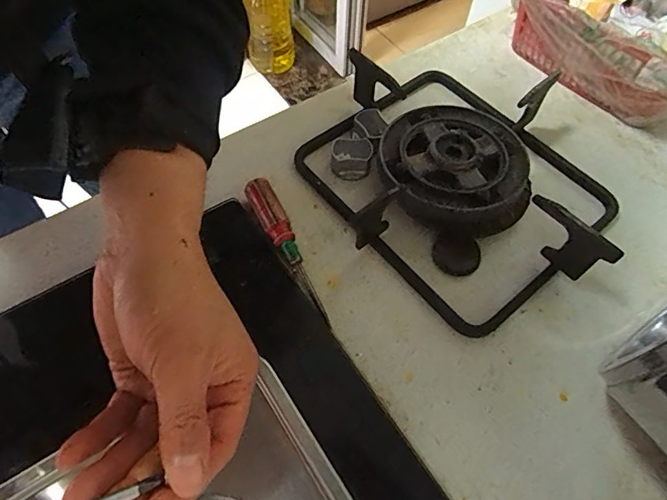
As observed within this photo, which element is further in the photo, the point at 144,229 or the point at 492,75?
the point at 492,75

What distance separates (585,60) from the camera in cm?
43.4

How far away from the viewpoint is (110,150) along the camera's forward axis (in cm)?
23.1

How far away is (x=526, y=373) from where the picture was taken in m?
0.331

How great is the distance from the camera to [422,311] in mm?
355

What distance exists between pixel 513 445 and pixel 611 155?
29.1cm

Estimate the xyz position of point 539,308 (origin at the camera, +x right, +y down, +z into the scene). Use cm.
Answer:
(16.2, 4.6, 35.5)

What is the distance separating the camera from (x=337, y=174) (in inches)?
16.65

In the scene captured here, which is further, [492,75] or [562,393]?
[492,75]

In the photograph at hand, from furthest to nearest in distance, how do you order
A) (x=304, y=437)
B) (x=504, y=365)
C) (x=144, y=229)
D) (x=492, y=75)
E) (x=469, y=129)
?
1. (x=492, y=75)
2. (x=469, y=129)
3. (x=504, y=365)
4. (x=304, y=437)
5. (x=144, y=229)

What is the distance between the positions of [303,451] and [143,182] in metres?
0.195

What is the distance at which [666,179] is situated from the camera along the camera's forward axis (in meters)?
0.415

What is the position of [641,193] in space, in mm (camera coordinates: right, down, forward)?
(274, -50, 402)

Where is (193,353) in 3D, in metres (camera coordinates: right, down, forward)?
(-0.064, 0.047, 0.206)

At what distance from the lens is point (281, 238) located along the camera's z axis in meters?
0.370

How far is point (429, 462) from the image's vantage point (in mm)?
301

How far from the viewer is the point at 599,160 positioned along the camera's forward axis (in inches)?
16.62

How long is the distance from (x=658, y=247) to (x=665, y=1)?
0.265 m

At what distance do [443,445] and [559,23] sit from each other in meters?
0.392

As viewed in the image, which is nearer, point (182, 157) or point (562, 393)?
point (182, 157)

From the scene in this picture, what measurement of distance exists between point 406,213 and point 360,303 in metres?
0.082

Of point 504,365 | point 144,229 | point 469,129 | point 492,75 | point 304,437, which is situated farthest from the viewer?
point 492,75

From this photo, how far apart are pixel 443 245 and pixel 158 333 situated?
0.236 m
